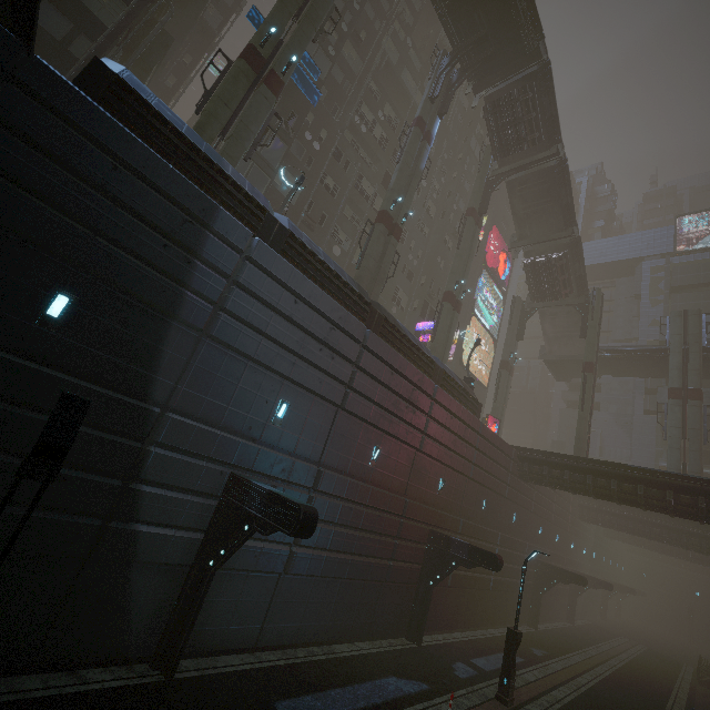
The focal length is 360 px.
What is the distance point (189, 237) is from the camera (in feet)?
32.4

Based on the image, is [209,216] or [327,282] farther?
[327,282]

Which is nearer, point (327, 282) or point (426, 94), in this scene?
point (327, 282)

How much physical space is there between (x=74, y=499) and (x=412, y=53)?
4714cm

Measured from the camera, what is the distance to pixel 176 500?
9.60 meters

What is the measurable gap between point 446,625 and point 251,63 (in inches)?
1189

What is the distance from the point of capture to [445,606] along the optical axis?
19812 mm

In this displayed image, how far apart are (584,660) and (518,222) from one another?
35.0 m

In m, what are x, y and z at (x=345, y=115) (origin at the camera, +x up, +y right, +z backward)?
(20.20, -0.80, -30.00)

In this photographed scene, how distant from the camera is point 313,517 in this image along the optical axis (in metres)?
8.35

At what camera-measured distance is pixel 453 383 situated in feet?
70.2

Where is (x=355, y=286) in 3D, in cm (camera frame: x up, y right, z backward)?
(302, 2, -1572)

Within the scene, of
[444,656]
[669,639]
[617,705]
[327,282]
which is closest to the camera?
[327,282]

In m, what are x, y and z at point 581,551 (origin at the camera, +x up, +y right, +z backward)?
(-23.07, 26.58, -41.59)

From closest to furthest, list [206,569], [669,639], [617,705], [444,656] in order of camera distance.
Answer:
1. [206,569]
2. [444,656]
3. [617,705]
4. [669,639]

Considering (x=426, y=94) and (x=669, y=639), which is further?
(x=669, y=639)

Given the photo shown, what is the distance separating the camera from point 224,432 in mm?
11016

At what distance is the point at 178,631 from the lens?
9234mm

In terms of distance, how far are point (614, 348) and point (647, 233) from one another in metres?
31.4

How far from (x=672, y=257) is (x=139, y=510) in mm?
66986

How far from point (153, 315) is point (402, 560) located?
1502 centimetres

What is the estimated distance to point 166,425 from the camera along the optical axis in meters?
9.44

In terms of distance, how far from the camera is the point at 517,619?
14688mm
